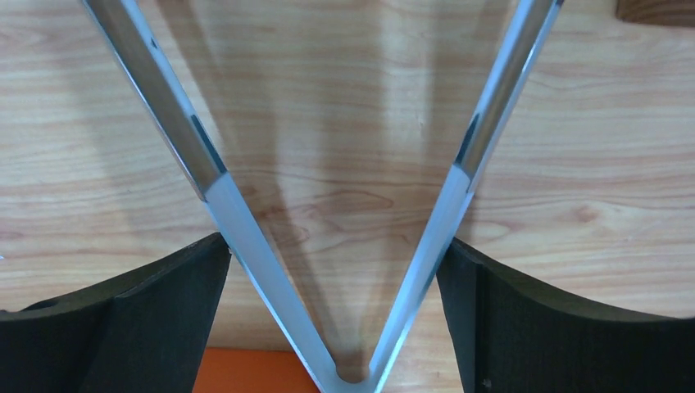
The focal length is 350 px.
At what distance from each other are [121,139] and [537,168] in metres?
0.157

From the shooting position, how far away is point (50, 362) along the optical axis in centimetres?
6.1

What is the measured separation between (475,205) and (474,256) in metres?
0.036

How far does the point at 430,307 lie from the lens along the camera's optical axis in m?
0.170

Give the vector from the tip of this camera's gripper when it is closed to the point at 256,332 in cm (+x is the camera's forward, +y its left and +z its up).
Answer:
(3.0, 3.9, -5.1)

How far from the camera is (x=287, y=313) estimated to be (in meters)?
0.156

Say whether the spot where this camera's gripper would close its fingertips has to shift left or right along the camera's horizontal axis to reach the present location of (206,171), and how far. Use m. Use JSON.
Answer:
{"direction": "left", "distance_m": 0.043}

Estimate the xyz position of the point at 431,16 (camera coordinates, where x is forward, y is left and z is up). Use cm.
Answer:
(11.0, -2.7, 5.6)

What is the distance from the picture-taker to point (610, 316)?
63mm

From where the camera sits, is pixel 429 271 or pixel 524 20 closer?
pixel 524 20

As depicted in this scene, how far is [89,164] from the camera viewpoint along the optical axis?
0.444 ft

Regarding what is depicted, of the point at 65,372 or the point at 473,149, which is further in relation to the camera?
the point at 473,149

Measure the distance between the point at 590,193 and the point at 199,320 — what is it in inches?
6.10

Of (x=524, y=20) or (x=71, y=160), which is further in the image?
(x=71, y=160)

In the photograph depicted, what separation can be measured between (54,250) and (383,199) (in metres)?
0.148

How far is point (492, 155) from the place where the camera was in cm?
13.2

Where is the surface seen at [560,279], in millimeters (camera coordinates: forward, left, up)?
(161, -100, -39)

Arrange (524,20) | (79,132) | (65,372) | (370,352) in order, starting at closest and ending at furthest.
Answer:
(65,372) < (524,20) < (79,132) < (370,352)

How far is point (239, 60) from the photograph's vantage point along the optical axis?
0.117m

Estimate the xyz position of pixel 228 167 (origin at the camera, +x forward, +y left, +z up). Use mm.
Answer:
(135, 45, 10)

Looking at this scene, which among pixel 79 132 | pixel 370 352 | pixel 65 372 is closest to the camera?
pixel 65 372

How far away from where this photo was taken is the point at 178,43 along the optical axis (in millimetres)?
114

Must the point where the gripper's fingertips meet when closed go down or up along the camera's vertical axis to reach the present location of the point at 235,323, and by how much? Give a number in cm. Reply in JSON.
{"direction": "down", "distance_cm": 4.5}

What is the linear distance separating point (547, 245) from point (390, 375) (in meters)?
0.109

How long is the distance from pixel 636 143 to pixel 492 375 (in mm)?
103

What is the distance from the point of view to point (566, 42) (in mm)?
113

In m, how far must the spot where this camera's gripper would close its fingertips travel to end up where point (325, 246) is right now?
0.005
